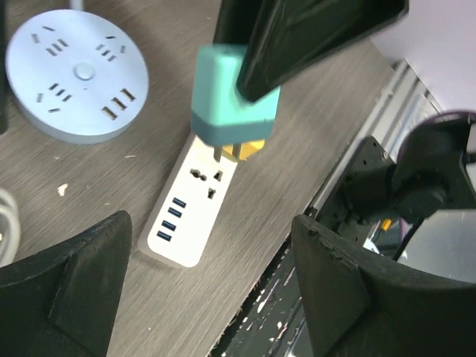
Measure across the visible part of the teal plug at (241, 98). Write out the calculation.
Physical size ≈ 4.3 cm
Opposite edges: (192, 93), (277, 103)
Size in pixels = sqrt((277 - 192)^2 + (103 - 93)^2) = 86 px
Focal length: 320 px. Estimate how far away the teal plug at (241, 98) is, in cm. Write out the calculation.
Depth = focal length * physical size / size in pixels = 320 * 4.3 / 86 = 16.0 cm
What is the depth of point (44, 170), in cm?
25.9
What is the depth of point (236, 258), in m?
0.320
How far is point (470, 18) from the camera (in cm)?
47.0
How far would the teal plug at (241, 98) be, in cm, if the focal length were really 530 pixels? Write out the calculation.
Depth = focal length * physical size / size in pixels = 530 * 4.3 / 86 = 26.5 cm
